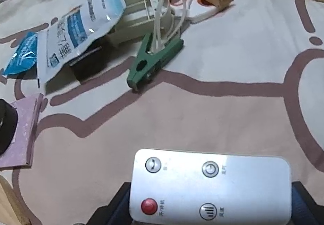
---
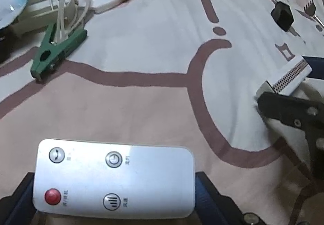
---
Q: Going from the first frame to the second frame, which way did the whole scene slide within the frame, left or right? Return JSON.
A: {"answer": "left"}
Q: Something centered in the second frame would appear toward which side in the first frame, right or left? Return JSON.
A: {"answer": "right"}
